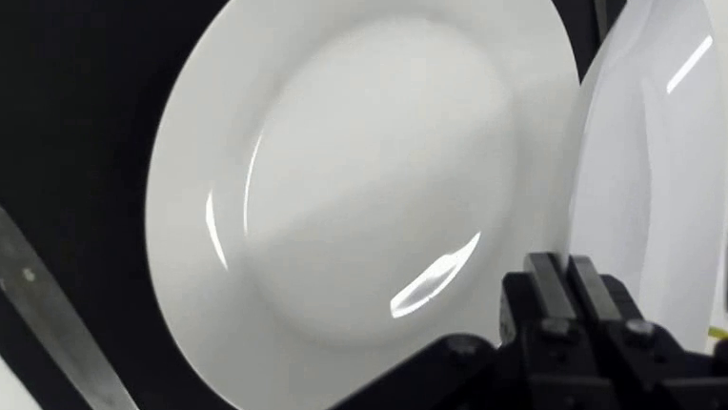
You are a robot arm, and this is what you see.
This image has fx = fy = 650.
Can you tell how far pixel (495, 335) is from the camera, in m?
About 0.364 meters.
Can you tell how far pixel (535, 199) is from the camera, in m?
About 0.361 meters.
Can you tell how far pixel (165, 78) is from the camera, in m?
About 0.248 meters.
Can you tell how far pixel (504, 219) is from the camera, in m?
About 0.358 meters.
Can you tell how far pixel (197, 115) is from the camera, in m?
About 0.237 meters.
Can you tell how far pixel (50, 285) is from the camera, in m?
About 0.245 meters.
